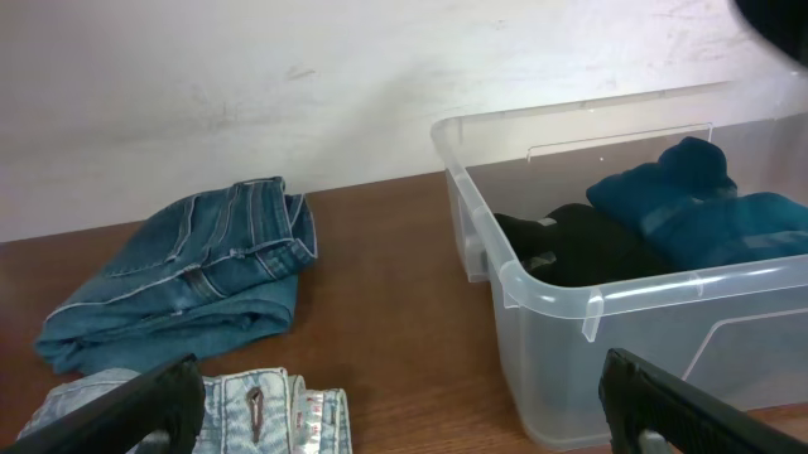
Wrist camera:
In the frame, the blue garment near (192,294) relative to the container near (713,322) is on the left.
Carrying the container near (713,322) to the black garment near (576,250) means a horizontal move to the left in the frame.
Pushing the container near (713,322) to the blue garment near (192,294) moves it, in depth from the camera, farther
